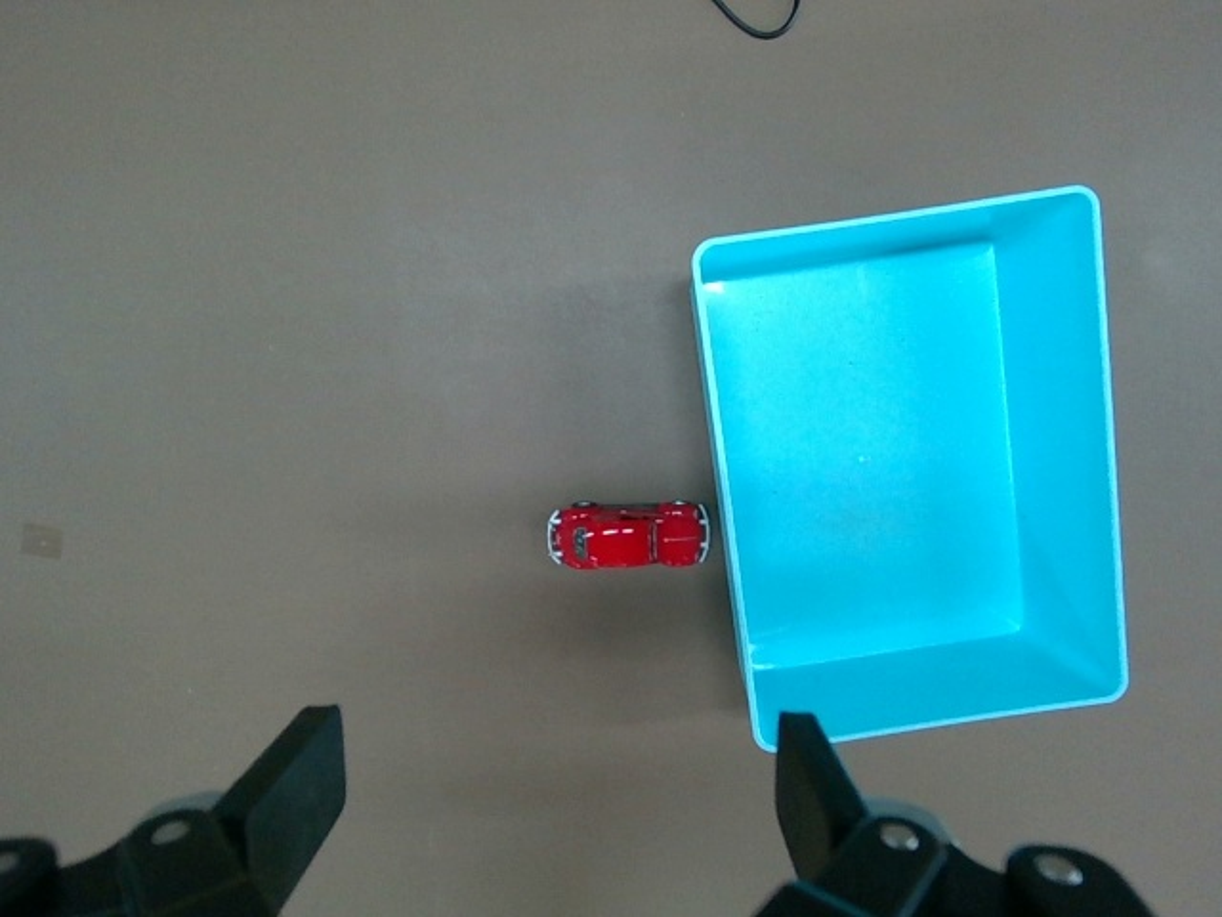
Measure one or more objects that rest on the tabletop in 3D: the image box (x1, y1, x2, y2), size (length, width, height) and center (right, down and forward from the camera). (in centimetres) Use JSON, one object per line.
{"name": "red toy car", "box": [548, 501, 710, 569], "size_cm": [10.8, 4.3, 4.3], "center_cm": [1.2, 5.3, 53.0]}

